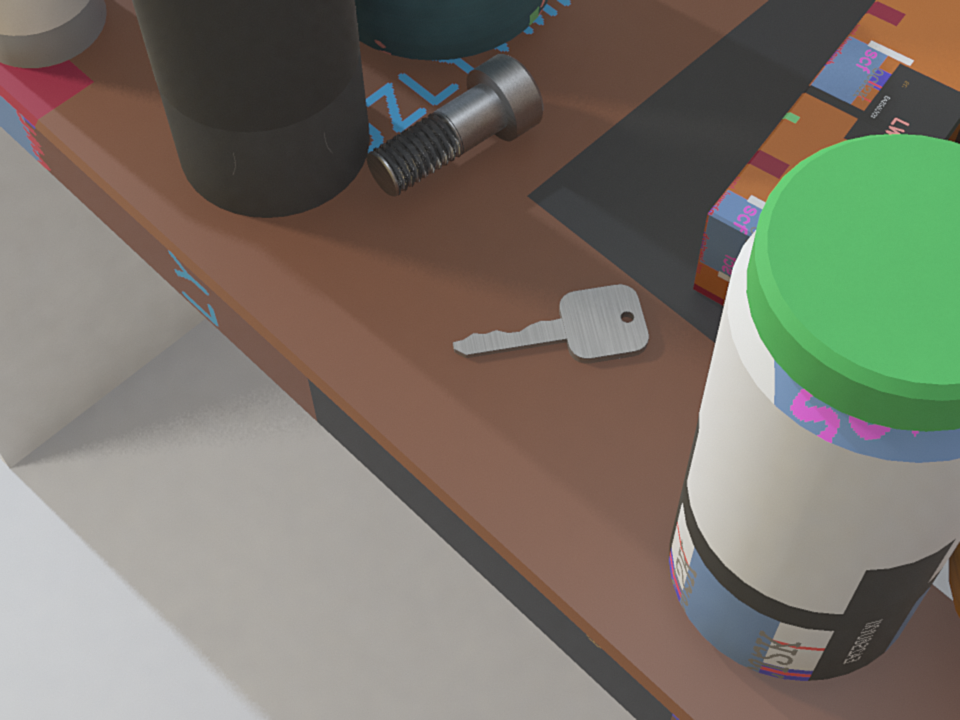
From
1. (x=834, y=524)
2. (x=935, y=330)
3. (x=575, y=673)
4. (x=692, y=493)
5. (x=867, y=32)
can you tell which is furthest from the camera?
(x=575, y=673)

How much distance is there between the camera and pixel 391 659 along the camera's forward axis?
109.0 centimetres

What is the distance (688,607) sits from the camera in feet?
1.213

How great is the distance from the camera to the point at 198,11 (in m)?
0.375

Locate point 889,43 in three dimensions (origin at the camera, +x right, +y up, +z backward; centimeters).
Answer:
(11.9, 9.2, -43.1)

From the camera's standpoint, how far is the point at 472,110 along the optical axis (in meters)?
0.443

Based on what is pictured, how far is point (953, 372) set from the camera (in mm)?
251

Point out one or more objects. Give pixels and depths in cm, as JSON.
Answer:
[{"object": "bolt", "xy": [461, 124], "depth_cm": 44.2}, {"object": "key", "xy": [577, 327], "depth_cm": 42.2}]

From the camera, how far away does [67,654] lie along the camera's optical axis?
1.095 meters

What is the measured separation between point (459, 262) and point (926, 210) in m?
0.191

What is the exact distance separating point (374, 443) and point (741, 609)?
0.392 ft

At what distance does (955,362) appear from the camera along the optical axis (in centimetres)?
25.2

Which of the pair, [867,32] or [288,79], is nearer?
[288,79]

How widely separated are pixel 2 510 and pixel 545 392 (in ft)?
2.778

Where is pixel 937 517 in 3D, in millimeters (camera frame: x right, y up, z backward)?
(89, -31, -288)

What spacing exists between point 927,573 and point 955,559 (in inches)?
1.43

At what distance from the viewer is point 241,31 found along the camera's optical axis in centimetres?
38.0

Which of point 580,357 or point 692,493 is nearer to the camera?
point 692,493
